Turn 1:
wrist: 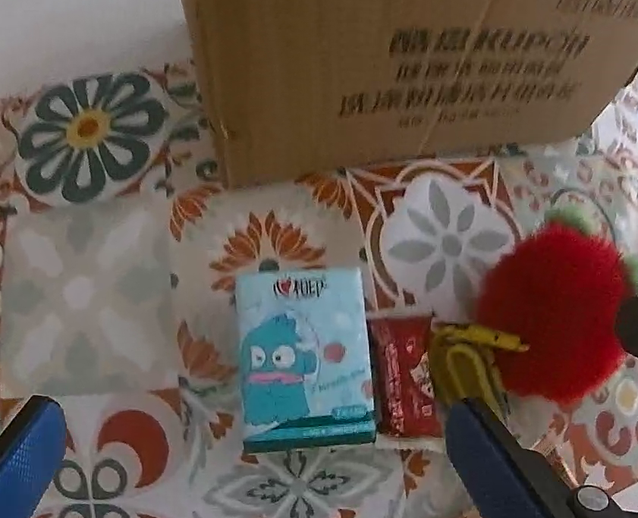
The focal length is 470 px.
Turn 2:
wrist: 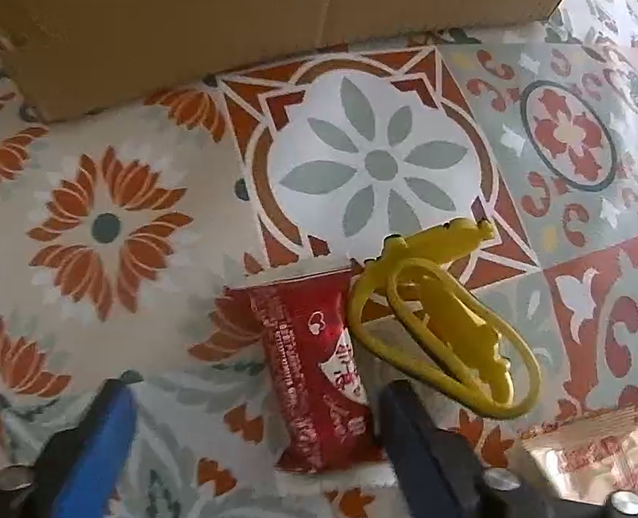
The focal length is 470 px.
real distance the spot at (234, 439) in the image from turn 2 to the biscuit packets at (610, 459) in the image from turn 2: 5 inches
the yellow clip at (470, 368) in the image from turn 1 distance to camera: 7 inches
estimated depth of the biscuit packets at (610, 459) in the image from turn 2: 4 inches
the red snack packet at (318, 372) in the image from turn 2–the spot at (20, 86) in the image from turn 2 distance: 5 inches
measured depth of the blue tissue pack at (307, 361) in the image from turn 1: 7 inches
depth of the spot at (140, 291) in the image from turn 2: 5 inches
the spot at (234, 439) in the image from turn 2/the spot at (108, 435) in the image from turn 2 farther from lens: the spot at (234, 439) in the image from turn 2
